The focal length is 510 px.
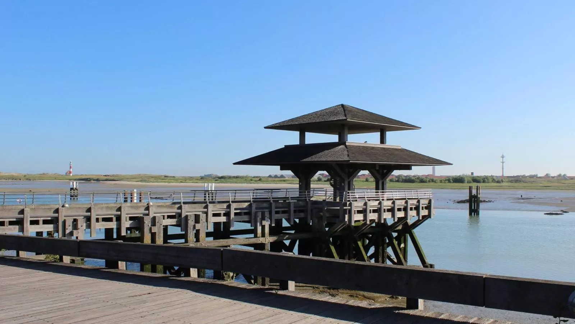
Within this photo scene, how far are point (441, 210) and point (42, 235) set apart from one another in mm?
64976

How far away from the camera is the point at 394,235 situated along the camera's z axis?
40781 mm

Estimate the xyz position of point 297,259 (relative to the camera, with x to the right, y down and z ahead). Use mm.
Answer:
(159, 1627, 8500)

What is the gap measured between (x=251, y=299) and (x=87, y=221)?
44.3ft

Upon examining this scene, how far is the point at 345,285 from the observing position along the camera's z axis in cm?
804

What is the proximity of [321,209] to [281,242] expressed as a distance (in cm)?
253

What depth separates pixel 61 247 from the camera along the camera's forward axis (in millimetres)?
11500

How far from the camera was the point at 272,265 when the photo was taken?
28.5ft

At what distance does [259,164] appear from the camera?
96.8ft

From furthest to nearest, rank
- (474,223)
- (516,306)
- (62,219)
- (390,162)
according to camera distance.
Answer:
(474,223), (390,162), (62,219), (516,306)

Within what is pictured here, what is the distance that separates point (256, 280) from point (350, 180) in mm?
8637

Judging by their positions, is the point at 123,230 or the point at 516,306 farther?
the point at 123,230

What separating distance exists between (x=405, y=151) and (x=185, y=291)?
24.1 metres

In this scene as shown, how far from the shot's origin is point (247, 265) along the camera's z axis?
8.98m

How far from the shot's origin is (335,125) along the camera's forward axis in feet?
95.6

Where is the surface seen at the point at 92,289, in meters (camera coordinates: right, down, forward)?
(-3.45, 2.24, 9.01)

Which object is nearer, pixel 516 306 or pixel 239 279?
pixel 516 306

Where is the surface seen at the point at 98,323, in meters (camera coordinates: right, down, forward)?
(-2.54, 2.17, 6.87)

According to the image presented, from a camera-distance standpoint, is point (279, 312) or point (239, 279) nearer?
point (279, 312)

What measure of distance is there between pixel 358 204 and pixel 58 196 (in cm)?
1370

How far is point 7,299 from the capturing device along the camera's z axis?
27.2 ft

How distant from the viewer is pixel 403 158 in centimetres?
2850

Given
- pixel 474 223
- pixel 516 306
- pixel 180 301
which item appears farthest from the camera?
pixel 474 223
